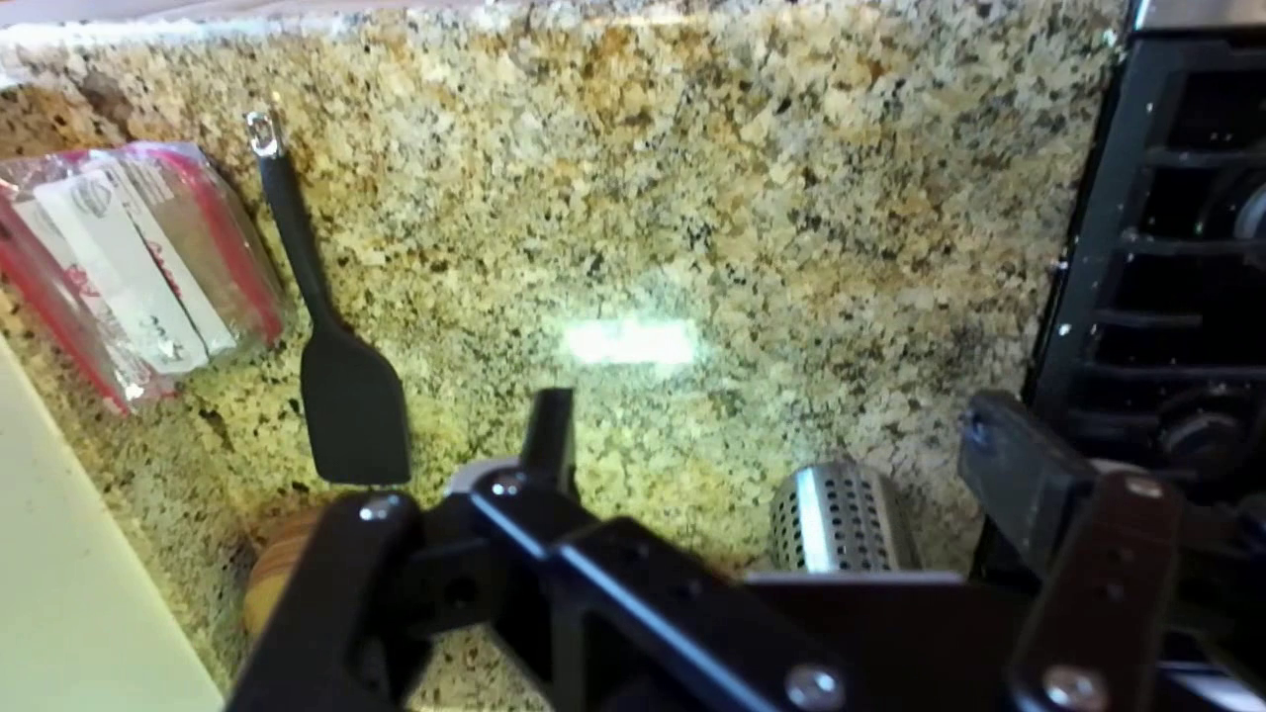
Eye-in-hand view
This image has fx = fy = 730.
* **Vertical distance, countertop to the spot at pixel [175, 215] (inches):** 2.0
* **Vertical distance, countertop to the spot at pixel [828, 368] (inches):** 0.0
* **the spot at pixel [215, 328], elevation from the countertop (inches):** 2.3
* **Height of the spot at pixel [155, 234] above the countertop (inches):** 2.5
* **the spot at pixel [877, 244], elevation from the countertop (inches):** 0.0
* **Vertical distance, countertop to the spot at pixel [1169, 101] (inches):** 0.8
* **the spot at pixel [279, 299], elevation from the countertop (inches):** 0.6
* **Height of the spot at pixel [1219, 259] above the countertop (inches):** 0.6
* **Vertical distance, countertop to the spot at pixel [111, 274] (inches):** 3.2
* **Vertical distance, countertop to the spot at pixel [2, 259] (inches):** 3.7
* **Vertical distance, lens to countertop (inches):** 20.0
